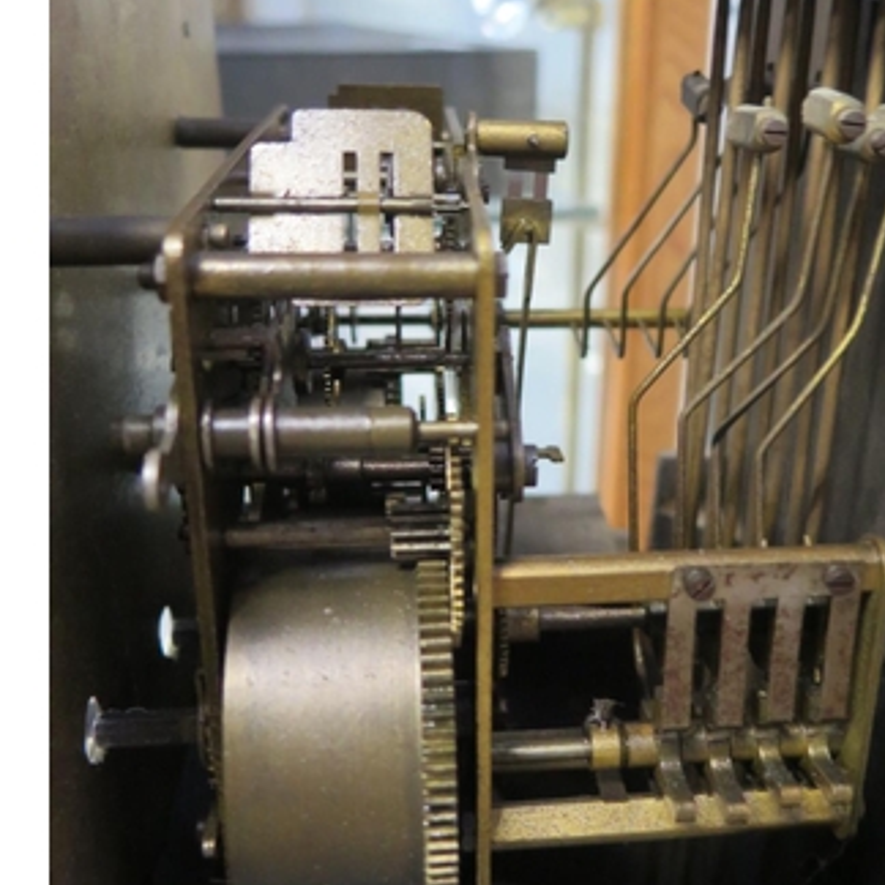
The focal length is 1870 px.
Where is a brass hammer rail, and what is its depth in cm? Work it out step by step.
Location: (659, 572)
Endpoints: (493, 585), (883, 555)
Apparent size = sqrt((883 - 493)**2 + (585 - 555)**2) = 391 px
Physical size ~ 5.7 cm
Depth = focal length * physical size / apparent size = 1870 * 5.7 / 391 = 27.3 cm
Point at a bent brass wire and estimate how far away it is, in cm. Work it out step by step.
Location: (684, 345)
Endpoints: (629, 547), (763, 157)
Apparent size = sqrt((763 - 629)**2 + (547 - 157)**2) = 412 px
Physical size ~ 6.6 cm
Depth = focal length * physical size / apparent size = 1870 * 6.6 / 412 = 30.0 cm
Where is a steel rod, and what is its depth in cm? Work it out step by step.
Location: (337, 277)
Endpoints: (192, 277), (476, 274)
Apparent size = sqrt((476 - 192)**2 + (277 - 274)**2) = 284 px
Physical size ~ 3.7 cm
Depth = focal length * physical size / apparent size = 1870 * 3.7 / 284 = 24.4 cm
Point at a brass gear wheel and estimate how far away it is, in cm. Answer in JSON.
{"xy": [438, 741], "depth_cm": 26.3}
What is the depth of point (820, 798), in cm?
29.0
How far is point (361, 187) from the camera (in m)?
0.28
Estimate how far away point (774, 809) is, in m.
0.29
